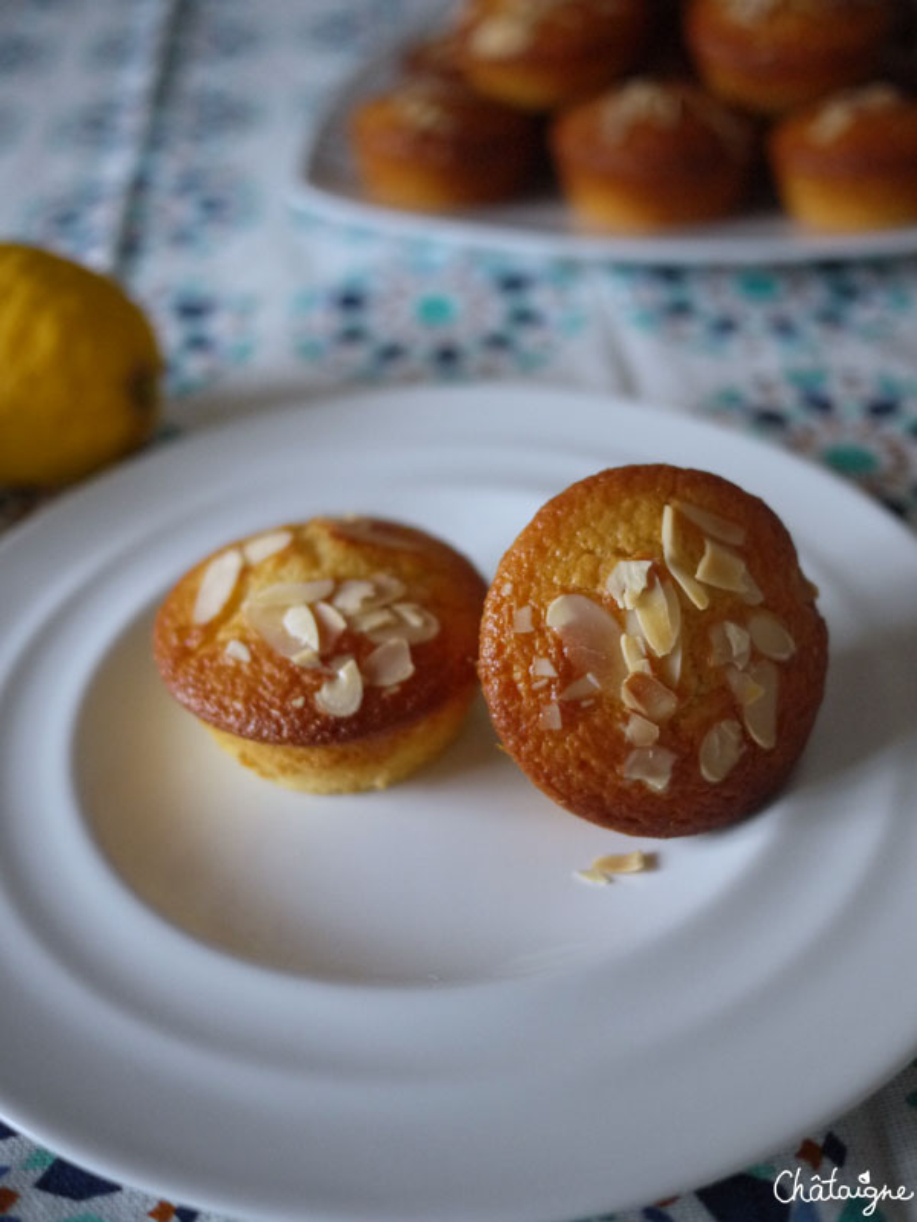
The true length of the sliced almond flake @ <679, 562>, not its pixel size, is 2.0 cm.
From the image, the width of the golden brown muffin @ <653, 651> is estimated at 6.8 cm.
